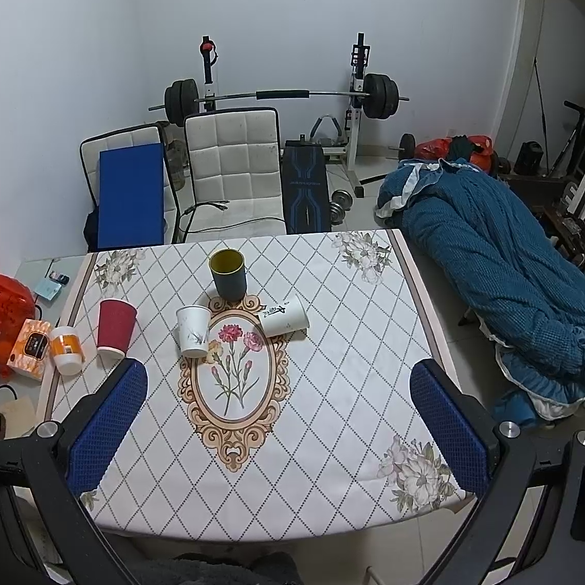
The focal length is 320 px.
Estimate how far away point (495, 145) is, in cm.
245.1
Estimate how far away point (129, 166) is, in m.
1.221
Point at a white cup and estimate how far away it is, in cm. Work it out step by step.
Location: (193, 331)
Edges: (192, 358), (194, 305)
Size in pixels = sqrt((194 - 192)^2 + (358 - 305)^2) = 53 px
Physical size: about 10.6 cm
Distance = focal length * physical size / size in pixels = 320 * 10.6 / 53 = 64.0 cm
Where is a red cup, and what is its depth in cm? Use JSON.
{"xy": [116, 328], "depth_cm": 60.7}
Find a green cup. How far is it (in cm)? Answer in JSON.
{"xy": [227, 274], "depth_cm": 64.0}
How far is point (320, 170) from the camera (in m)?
2.085
